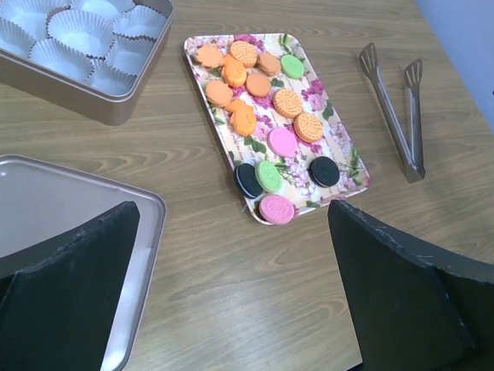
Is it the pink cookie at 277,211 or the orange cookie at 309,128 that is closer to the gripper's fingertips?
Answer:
pink cookie
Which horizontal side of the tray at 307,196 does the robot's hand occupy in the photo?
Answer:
left
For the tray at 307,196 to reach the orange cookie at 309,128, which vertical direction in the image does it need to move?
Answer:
up
